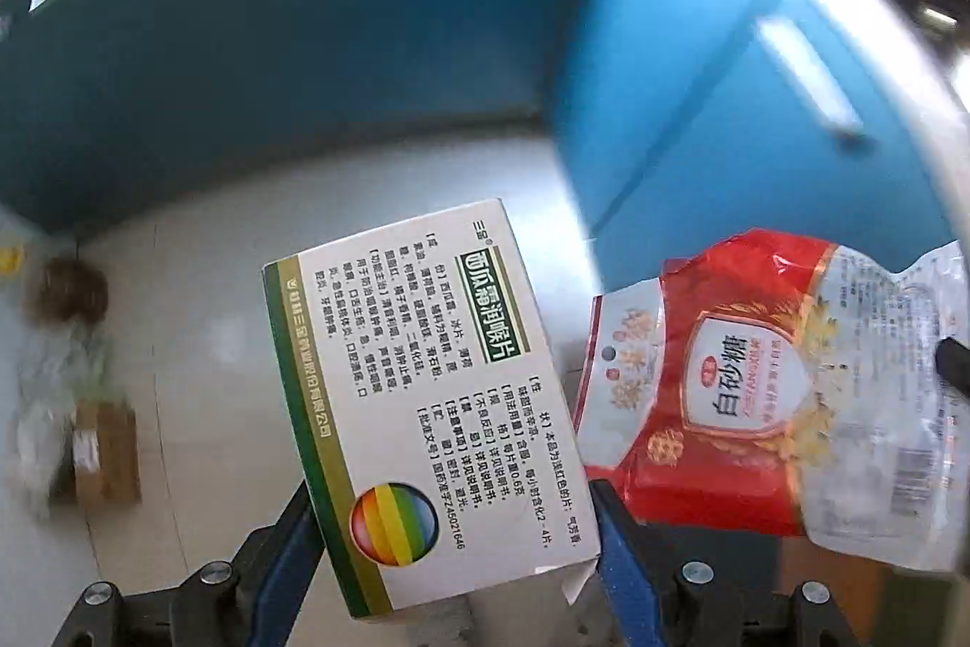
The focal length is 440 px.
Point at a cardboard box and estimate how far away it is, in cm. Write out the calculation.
Position in the image: (445, 477)
Edges: (298, 443), (555, 374)
Apparent span = sqrt((555 - 298)**2 + (443 - 374)**2) = 266 px
True span ~ 6.2 cm
Distance from the camera = focal length * true span / apparent span = 440 * 6.2 / 266 = 10.3 cm
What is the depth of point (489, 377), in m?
0.097
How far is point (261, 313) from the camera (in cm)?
83.8
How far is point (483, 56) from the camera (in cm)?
64.7
